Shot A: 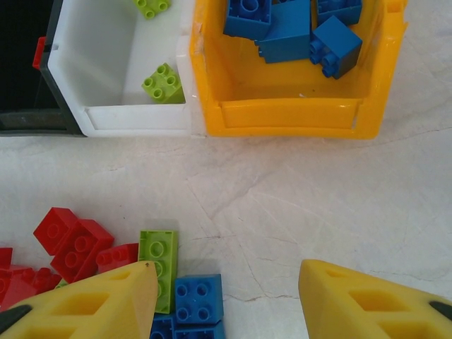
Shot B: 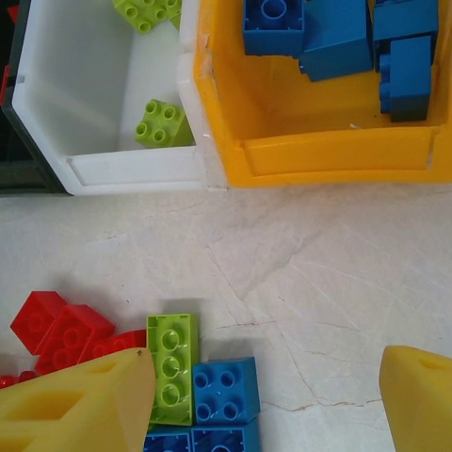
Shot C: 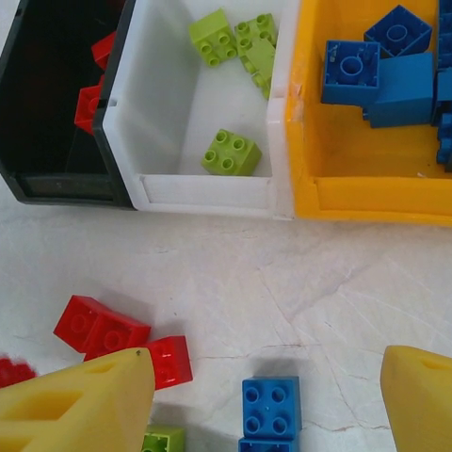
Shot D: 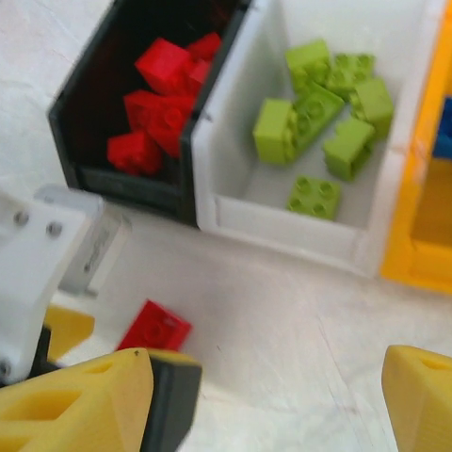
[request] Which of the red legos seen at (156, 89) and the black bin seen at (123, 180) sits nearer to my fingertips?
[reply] the black bin
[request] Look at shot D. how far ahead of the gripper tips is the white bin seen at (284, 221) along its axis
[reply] approx. 13.7 centimeters
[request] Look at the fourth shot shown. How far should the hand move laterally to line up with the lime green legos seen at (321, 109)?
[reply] 4.4 centimeters right
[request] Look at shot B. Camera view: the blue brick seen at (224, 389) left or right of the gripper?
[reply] left
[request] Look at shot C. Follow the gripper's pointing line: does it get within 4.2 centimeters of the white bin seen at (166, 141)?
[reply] no
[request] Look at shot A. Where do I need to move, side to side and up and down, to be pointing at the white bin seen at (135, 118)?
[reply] 7.4 centimeters left, then 1.0 centimeters up
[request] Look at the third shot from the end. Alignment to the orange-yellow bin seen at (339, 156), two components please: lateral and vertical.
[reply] 3.7 centimeters right, then 2.4 centimeters up
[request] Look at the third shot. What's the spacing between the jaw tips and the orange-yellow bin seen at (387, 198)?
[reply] approx. 14.2 centimeters
